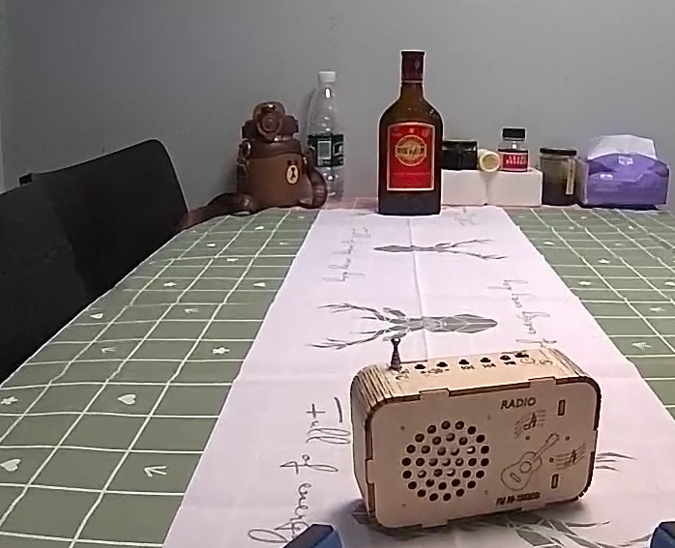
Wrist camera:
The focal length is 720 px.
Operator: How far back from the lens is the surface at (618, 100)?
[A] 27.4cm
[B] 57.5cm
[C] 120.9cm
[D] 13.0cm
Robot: [C] 120.9cm
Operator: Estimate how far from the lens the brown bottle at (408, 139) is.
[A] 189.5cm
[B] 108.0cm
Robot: [B] 108.0cm
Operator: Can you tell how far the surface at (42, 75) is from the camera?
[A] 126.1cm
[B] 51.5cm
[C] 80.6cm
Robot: [A] 126.1cm
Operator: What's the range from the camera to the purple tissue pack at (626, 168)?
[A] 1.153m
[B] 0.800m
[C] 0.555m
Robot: [A] 1.153m
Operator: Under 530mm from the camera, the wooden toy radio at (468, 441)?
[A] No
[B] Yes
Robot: [B] Yes
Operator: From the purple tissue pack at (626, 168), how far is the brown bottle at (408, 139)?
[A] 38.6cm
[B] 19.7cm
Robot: [A] 38.6cm
